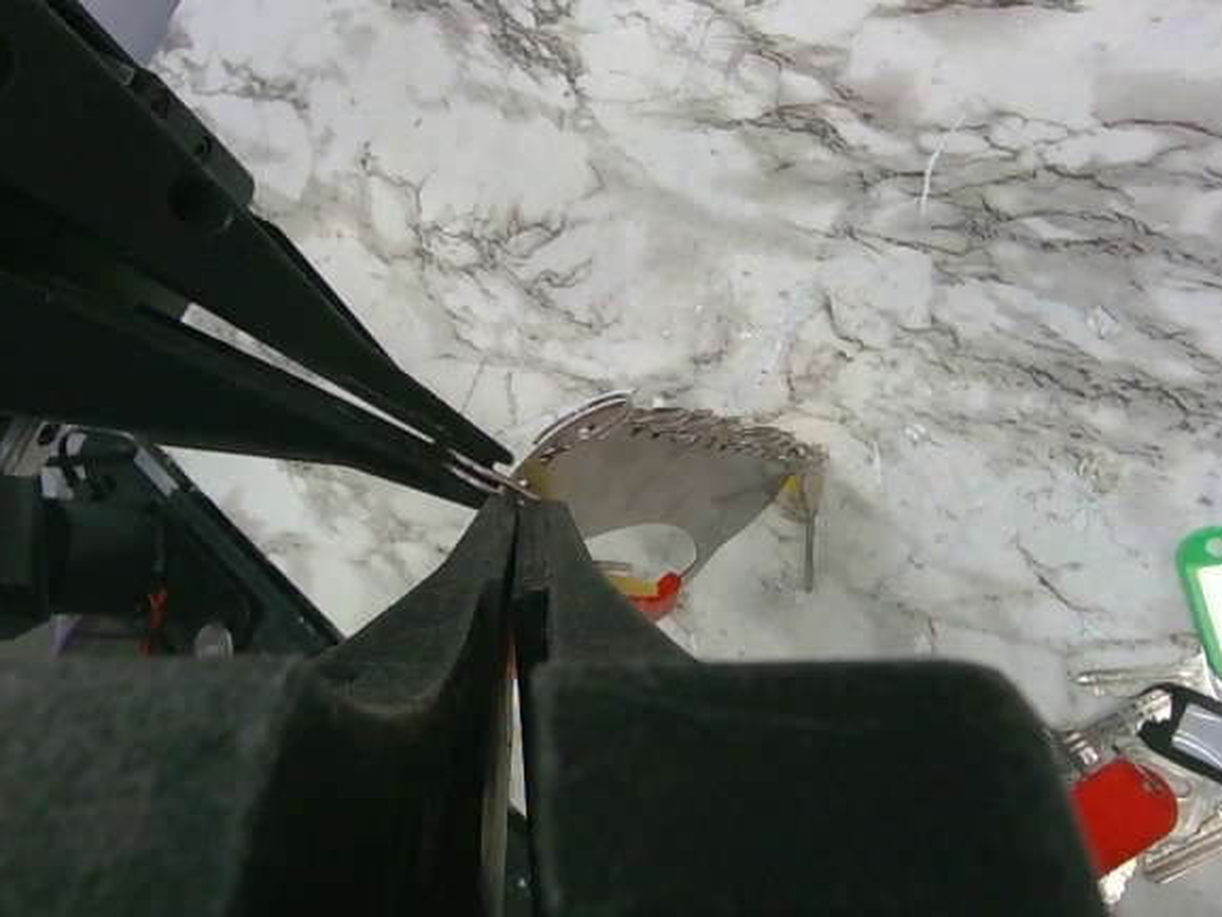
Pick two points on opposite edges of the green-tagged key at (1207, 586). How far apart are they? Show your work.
Physical size ≈ 3.8 cm
Edge pixels: (1207, 529), (1207, 659)
Size in the image = 659 - 529 = 130 px
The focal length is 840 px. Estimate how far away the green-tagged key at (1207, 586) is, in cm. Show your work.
Distance = focal length * physical size / size in the image = 840 * 3.8 / 130 = 24.6 cm
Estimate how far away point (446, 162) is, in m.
0.431
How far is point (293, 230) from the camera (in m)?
0.480
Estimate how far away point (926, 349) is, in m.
0.300
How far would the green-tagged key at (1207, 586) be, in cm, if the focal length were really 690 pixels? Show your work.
Distance = focal length * physical size / size in the image = 690 * 3.8 / 130 = 20.2 cm
